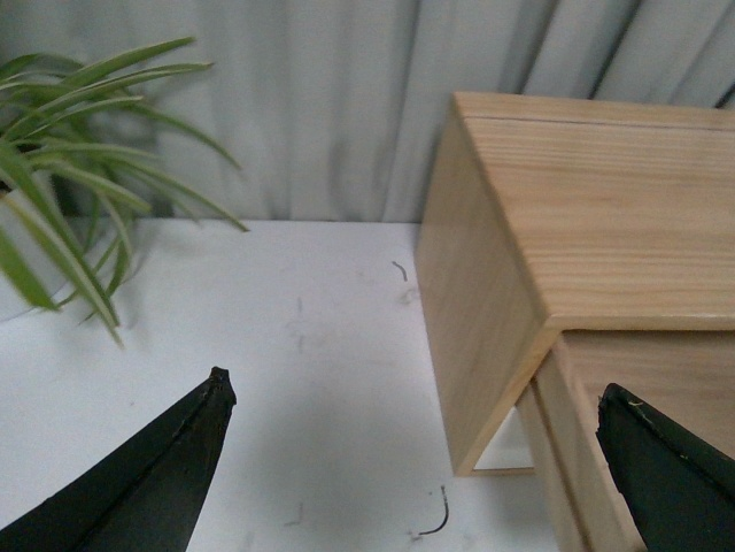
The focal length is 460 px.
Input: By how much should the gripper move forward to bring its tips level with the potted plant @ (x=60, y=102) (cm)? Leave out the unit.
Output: 34.8
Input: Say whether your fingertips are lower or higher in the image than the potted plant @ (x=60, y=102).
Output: lower
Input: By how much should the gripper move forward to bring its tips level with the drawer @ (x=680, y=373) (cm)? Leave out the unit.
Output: 15.4
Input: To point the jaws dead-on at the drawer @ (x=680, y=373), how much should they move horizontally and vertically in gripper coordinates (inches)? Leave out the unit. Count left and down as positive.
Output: [-7.9, 5.3]
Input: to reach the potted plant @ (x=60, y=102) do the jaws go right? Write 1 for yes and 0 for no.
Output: 0
